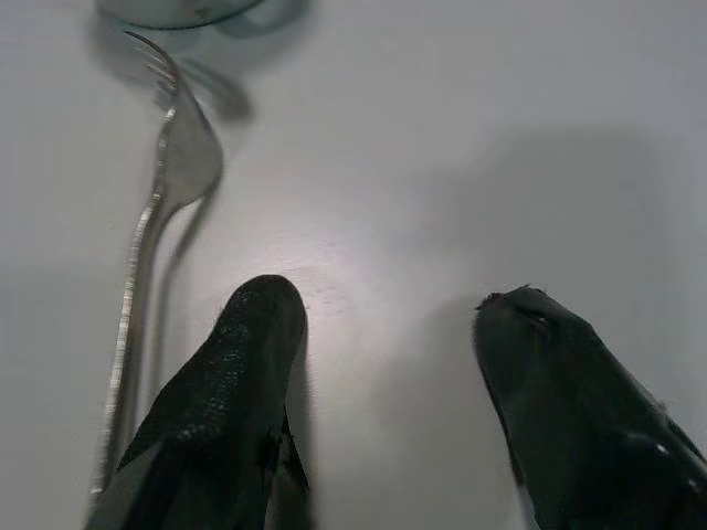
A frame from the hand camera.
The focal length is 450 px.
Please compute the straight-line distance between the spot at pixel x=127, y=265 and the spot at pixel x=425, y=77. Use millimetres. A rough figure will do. Estimated: 100 millimeters.
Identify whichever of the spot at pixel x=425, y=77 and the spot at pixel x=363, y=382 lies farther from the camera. It would be the spot at pixel x=425, y=77.
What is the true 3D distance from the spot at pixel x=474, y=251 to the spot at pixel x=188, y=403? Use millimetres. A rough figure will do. Roughly 76 millimeters in a straight line.
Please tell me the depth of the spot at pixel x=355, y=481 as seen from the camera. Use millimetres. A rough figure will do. Close to 92 millimeters.
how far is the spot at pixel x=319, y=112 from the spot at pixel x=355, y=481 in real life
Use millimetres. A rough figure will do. 99 millimeters or so.
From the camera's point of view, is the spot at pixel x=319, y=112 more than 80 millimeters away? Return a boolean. True
